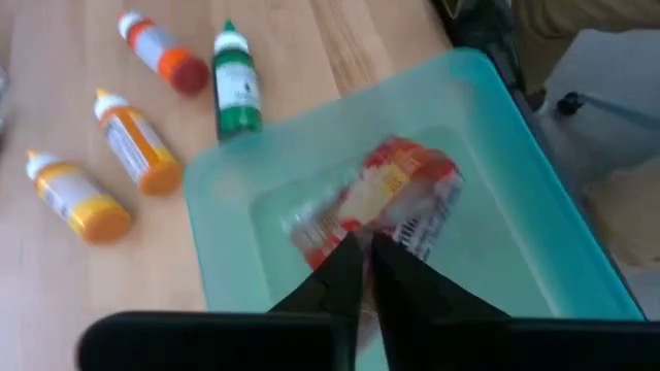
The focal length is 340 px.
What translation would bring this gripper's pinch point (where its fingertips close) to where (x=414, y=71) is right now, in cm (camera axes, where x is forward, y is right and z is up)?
(8.4, 3.7, 8.7)

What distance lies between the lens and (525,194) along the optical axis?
0.670 ft

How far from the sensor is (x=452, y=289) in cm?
6.8

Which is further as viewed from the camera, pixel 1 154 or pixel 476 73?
pixel 1 154

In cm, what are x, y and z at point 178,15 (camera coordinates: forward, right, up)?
(33.3, -15.5, 17.4)

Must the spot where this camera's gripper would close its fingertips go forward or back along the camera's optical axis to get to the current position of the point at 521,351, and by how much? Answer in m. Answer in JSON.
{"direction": "back", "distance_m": 0.074}

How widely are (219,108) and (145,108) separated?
104 mm

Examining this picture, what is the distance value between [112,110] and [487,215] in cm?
29.7

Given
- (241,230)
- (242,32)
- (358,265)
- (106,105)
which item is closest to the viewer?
(358,265)

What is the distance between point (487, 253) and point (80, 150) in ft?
1.154

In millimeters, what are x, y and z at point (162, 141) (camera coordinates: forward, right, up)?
(271, -140, 38)

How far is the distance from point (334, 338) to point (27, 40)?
50.6 centimetres

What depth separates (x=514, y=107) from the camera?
174mm

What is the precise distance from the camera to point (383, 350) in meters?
0.196

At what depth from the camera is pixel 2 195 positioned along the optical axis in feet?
1.007

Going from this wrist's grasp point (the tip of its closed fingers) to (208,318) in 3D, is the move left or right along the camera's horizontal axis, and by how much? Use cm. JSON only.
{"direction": "left", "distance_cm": 2.3}

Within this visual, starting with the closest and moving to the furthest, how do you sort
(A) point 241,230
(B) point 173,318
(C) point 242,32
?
1. (B) point 173,318
2. (A) point 241,230
3. (C) point 242,32

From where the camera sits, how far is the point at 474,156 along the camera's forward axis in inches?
9.14

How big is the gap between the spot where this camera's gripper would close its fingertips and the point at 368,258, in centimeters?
1.1

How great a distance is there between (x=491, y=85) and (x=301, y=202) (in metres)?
0.144

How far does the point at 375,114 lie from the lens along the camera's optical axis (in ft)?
0.735

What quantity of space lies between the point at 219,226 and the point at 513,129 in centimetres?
20.8

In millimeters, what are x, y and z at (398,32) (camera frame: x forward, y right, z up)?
(278, 55, 131)

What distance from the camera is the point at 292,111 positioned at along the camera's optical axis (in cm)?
27.4

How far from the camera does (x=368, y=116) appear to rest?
0.224 m

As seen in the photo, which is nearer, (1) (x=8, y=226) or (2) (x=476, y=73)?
(2) (x=476, y=73)

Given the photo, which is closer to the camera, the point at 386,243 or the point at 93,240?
the point at 386,243
